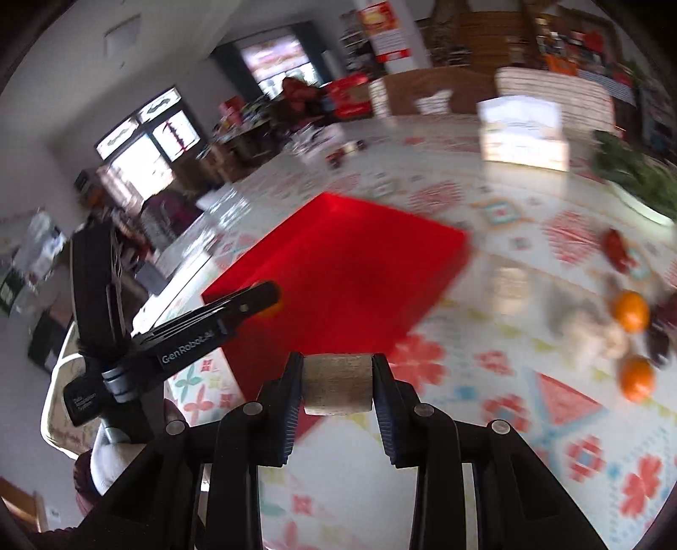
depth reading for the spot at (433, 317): 0.21 m
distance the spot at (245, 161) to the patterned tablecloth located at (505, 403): 4.66 m
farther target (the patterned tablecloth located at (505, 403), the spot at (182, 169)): The spot at (182, 169)
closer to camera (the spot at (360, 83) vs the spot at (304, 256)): The spot at (304, 256)
